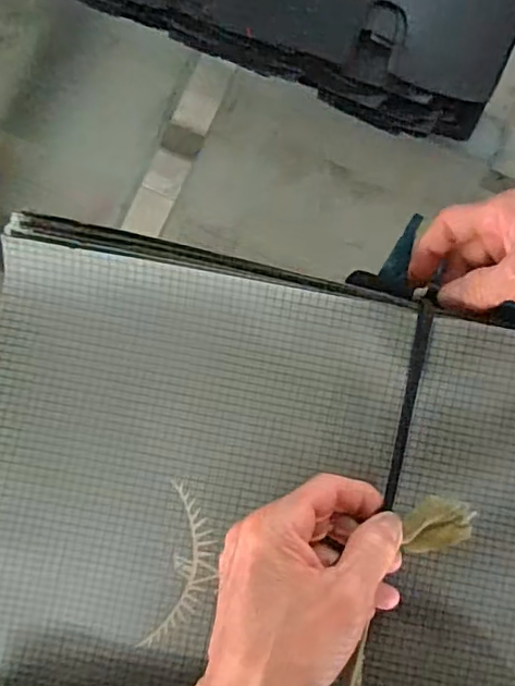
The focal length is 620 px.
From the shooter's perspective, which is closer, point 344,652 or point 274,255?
point 344,652

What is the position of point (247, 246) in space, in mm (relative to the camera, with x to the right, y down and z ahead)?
(-3, -67, 442)

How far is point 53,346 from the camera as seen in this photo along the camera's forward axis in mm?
360

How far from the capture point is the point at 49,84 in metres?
0.502

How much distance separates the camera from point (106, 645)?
349mm

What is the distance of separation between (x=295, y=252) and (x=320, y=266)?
0.068ft

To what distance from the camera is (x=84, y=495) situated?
1.178ft

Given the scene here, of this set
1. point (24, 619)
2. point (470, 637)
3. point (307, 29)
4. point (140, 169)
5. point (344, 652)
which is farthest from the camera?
point (140, 169)

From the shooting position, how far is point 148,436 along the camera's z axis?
358 mm

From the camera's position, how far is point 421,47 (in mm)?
395

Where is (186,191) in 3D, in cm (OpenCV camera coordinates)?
(-4.6, -10.7, 45.4)

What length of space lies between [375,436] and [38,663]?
8.51 inches

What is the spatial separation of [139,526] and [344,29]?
0.336 m

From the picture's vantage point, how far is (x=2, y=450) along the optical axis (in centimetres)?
36.1

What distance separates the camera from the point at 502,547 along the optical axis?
32.0 cm

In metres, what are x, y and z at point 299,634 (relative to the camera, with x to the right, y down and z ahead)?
(0.019, 0.123, 0.260)

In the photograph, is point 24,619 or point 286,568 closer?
point 286,568

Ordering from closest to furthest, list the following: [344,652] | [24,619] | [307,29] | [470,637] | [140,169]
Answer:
1. [344,652]
2. [470,637]
3. [24,619]
4. [307,29]
5. [140,169]

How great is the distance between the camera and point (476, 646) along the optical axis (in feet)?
1.042

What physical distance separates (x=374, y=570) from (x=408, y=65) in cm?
31.5

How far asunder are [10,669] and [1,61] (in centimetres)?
40.8

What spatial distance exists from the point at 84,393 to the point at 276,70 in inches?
9.72

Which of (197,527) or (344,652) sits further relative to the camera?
(197,527)
